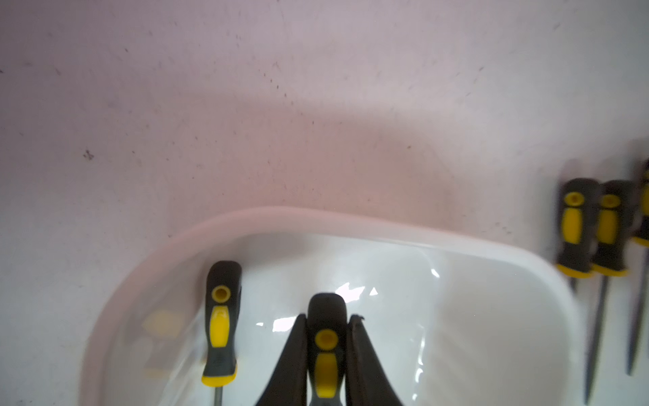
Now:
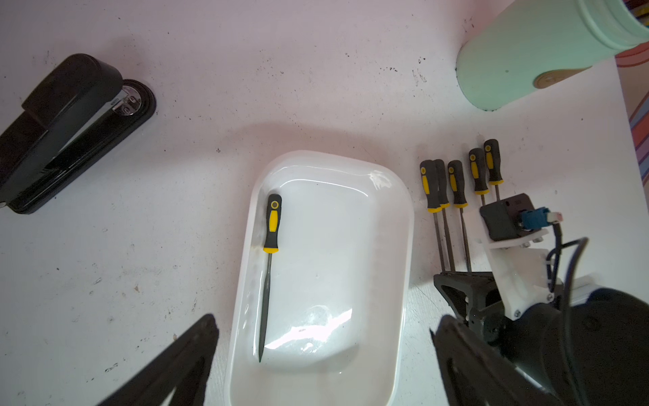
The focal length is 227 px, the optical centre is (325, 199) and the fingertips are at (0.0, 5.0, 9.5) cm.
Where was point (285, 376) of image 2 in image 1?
out of view
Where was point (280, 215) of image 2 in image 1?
[237, 310]
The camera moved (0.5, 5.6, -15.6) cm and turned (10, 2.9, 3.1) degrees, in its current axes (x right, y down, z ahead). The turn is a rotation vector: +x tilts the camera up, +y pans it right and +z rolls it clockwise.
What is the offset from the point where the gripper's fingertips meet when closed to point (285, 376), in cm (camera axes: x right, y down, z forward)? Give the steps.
Match in image 1: out of view, so can't triangulate
Depth by eye ≈ 25.3 cm
Right of the camera ≈ -4.5 cm
Down from the camera ≈ 18.4 cm
Offset = (right, down, depth) - fingertips = (-4.5, 18.4, 25.3) - (0.0, 5.0, 9.5) = (-4.5, 13.4, 15.8) cm
Between the fingers? no
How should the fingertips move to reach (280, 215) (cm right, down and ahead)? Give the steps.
Match in image 1: (237, 310)
Lens distortion: small
Corrected for the turn = (237, 310) rotated by (-10, -2.9, -3.1) degrees = (221, 373)
Parallax in y = 373 - 215 = 158 px
Pixels from centre = 373 - 199 = 174 px
Depth = (focal length * move down - pixels from centre * move ahead) / parallax = (227 * 5.6 - 174 * (-15.6)) / 158 = (1271.2 - (-2714.4)) / 158 = 3985.6 / 158 = 25.2 cm
Right of the camera = (x - centre x) * depth / focal length = (280 - 325) * 25.2 / 227 = -5.0 cm
Down from the camera = (y - centre y) * depth / focal length = (215 - 199) * 25.2 / 227 = 1.8 cm
Offset = (right, down, depth) - fingertips = (-5.0, 1.8, 25.2) - (0.0, 5.0, 9.5) = (-5.0, -3.2, 15.7) cm
Between the fingers? no
